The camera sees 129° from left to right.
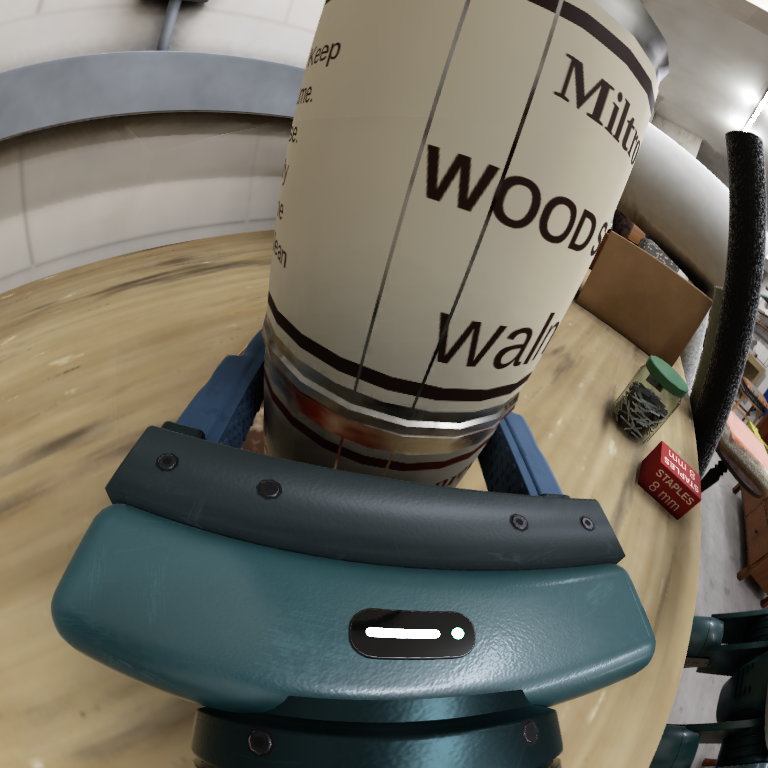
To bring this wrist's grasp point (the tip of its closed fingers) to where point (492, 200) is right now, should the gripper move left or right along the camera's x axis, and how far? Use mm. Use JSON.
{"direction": "right", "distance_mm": 20}

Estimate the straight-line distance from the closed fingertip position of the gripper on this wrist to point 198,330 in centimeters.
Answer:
24.5

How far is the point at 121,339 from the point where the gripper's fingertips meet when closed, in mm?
283

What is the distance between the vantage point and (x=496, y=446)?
0.391 feet

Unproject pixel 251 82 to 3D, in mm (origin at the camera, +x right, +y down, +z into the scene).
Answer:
(-213, -485, 366)

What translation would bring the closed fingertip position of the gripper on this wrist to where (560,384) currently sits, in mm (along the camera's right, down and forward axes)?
(235, 7, 255)

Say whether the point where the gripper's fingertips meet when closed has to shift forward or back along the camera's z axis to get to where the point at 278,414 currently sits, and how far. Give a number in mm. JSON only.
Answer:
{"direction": "back", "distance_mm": 55}

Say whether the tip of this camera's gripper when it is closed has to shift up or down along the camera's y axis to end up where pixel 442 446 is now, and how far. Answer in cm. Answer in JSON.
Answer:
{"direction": "down", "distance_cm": 2.2}

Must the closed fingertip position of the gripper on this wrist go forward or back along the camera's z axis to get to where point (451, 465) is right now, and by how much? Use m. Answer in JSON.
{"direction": "back", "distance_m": 0.056}

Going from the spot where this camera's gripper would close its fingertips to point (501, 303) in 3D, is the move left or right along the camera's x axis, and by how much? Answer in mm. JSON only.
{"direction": "right", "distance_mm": 25}

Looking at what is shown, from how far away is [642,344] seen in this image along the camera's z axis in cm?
65.2

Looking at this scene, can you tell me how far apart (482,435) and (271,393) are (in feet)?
0.205

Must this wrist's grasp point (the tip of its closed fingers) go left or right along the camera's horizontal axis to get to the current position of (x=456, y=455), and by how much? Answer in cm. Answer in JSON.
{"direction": "right", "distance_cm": 2.3}

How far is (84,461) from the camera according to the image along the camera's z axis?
6.67 inches

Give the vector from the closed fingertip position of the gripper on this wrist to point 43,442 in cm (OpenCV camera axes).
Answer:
(-25.4, 5.0, 1.0)

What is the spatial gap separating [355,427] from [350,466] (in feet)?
0.051

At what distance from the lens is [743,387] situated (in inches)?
112.32

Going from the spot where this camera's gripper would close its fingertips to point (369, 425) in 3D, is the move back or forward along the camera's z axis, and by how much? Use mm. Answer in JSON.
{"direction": "back", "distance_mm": 74}

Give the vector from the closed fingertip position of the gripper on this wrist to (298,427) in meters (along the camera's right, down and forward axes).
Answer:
(-0.020, 0.018, -0.062)
